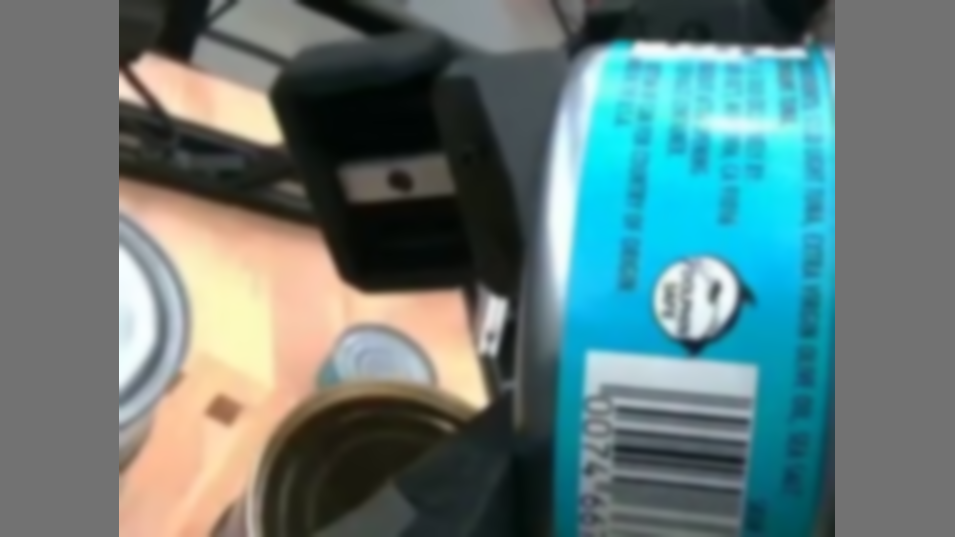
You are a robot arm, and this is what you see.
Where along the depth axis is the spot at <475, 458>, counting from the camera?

Approx. 3.2 inches

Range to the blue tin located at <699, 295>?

Approx. 2.9 inches

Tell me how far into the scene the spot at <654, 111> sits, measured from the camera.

Approx. 3.2 inches

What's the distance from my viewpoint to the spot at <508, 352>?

Approx. 28.8 inches

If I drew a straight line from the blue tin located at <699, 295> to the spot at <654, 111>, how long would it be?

Approx. 0.8 inches

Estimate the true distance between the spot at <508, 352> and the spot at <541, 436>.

Approx. 25.8 inches

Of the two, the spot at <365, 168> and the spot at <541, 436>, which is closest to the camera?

The spot at <541, 436>

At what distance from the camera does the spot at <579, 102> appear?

Approx. 3.3 inches

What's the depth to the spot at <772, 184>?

Approx. 2.9 inches

